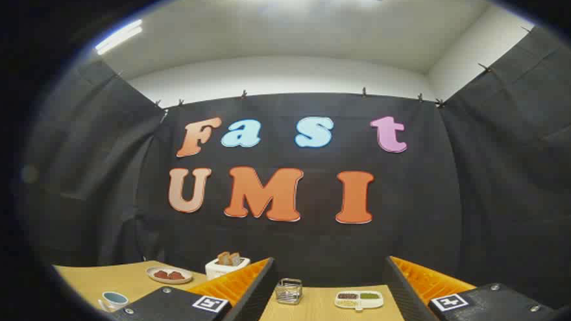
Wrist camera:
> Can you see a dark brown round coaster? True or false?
False.
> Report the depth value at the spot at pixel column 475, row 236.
62.8 cm.
